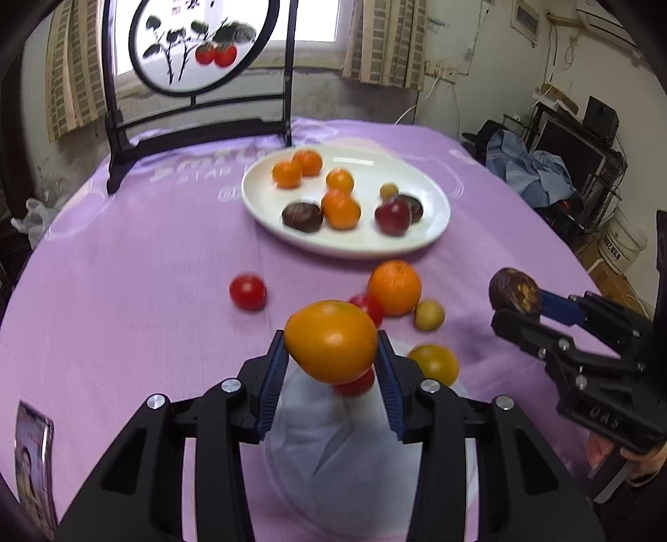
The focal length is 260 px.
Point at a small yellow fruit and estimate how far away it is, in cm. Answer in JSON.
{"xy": [430, 316], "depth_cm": 19.3}
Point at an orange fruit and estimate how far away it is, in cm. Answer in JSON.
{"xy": [332, 341], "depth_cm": 9.7}
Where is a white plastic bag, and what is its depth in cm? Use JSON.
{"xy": [329, 442], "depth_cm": 14.1}
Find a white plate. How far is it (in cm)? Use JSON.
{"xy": [434, 234], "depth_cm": 23.8}
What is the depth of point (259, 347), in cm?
18.4
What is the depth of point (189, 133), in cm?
37.3
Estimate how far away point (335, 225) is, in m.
0.264
